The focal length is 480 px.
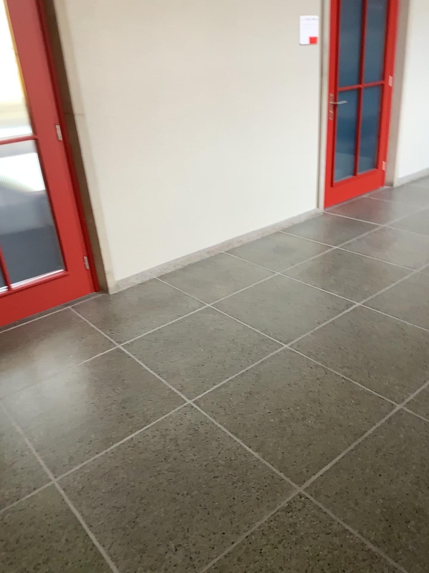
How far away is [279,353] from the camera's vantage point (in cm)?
259

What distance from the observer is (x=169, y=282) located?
3.50 meters

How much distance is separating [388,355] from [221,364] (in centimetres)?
88

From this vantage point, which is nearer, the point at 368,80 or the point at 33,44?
the point at 33,44

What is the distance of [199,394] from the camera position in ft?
7.63

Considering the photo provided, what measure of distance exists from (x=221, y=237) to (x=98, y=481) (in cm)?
247

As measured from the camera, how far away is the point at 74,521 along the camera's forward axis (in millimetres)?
1716

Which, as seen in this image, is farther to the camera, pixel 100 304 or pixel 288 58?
pixel 288 58

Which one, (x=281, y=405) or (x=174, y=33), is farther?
(x=174, y=33)

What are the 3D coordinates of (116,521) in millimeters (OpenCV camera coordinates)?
(-356, 848, 1705)

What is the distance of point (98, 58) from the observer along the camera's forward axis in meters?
2.88

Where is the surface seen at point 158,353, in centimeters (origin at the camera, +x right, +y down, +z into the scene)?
(-32, 38, 266)

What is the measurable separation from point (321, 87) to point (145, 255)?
225 centimetres

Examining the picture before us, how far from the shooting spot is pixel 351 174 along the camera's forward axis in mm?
4891

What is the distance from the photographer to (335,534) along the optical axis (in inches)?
63.1

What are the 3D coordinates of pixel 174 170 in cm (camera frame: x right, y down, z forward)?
(-30, -84, 349)

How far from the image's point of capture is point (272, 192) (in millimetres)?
4215

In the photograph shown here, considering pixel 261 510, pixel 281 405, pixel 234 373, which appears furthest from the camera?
pixel 234 373

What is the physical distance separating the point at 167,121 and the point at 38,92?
90 cm

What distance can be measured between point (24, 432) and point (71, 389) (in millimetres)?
325

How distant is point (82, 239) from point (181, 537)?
2155 mm

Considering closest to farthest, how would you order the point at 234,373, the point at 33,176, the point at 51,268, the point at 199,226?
the point at 234,373
the point at 33,176
the point at 51,268
the point at 199,226

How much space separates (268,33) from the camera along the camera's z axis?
366 centimetres
